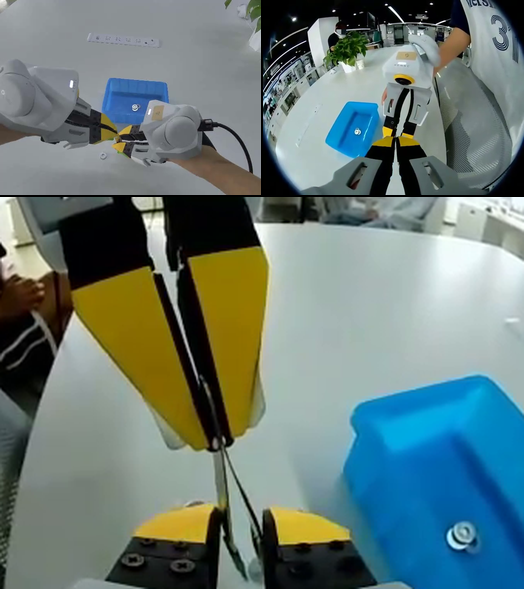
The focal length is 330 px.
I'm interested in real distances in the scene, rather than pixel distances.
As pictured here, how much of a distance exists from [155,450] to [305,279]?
31.5cm

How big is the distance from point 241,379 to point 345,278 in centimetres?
40.5

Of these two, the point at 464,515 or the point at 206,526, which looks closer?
the point at 206,526

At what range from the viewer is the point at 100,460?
0.625 feet

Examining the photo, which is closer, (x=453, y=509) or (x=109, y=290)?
(x=109, y=290)

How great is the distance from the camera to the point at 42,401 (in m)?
0.222

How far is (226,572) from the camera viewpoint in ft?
0.487

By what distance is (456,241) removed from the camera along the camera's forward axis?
744mm

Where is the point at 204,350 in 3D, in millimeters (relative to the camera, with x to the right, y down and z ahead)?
(-14, -10, 78)

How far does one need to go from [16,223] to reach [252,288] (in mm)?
4115

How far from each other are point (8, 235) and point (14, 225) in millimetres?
286

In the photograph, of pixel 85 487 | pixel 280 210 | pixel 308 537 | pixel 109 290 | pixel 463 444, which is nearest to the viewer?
pixel 109 290

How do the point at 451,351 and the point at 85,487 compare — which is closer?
the point at 85,487

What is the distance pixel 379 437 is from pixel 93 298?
0.135 m

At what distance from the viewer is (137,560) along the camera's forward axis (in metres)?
0.069

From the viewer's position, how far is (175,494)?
18.0cm

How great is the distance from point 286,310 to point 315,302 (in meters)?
0.043

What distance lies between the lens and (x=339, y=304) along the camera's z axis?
1.203 feet

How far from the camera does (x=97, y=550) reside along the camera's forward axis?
0.146 metres

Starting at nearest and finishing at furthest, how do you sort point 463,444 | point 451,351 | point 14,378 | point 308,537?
point 308,537, point 463,444, point 451,351, point 14,378

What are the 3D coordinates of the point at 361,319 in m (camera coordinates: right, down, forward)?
(0.110, -0.079, 0.343)

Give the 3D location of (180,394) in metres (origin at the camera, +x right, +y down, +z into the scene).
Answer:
(-0.019, 0.000, 0.075)

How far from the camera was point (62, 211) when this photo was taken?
0.064 m
